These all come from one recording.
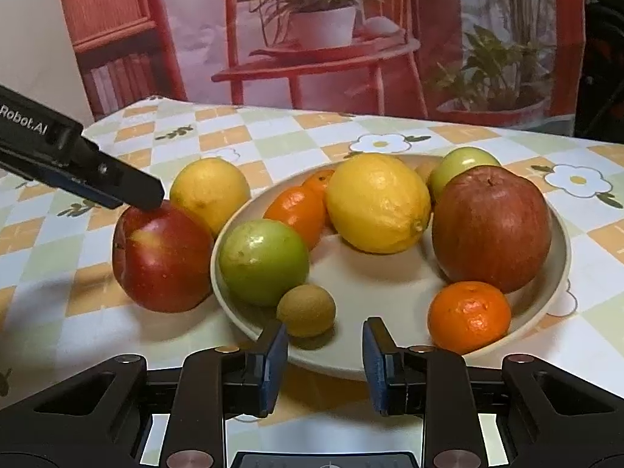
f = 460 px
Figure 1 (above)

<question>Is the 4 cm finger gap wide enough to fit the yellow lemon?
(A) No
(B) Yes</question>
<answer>A</answer>
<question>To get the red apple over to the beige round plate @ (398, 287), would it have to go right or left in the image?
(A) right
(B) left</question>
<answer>A</answer>
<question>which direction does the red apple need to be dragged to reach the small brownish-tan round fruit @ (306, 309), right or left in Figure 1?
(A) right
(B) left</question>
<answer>A</answer>
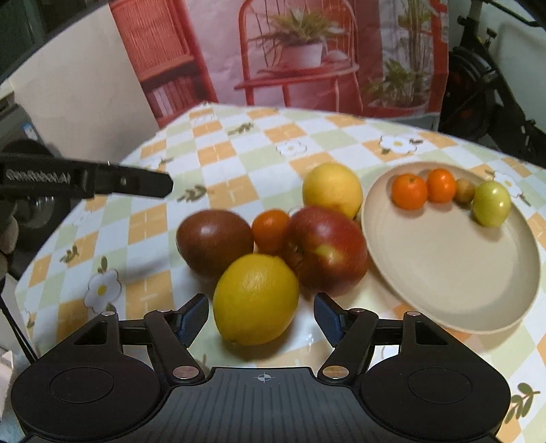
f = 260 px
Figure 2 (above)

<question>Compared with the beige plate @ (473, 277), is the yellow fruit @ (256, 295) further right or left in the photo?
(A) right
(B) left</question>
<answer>B</answer>
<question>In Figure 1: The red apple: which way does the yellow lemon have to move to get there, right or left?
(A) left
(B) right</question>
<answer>A</answer>
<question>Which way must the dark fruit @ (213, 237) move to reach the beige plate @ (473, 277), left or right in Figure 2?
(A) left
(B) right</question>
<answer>B</answer>
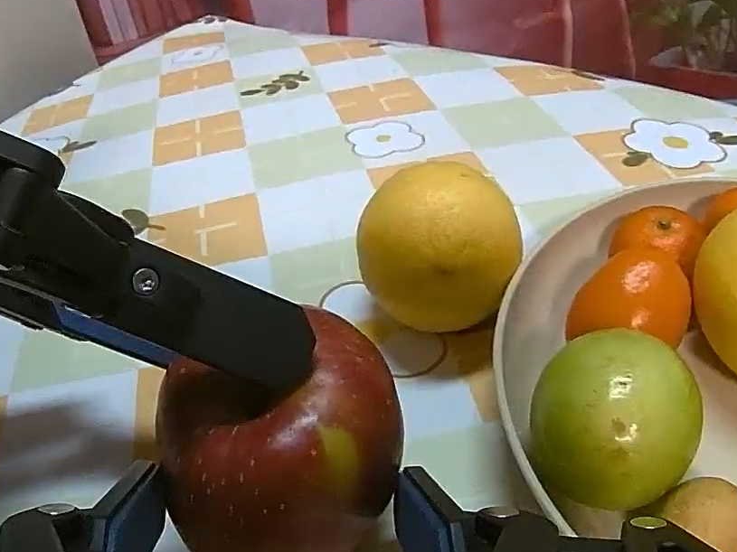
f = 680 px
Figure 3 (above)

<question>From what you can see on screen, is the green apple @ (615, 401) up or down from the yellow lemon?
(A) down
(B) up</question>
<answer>A</answer>
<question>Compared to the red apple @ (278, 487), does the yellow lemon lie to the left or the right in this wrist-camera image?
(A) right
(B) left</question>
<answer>A</answer>
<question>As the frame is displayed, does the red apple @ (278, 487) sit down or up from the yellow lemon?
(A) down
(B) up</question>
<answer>A</answer>
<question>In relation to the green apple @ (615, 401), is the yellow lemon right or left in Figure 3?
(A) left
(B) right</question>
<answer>A</answer>
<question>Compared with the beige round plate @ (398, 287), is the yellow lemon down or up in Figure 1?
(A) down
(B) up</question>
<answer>B</answer>
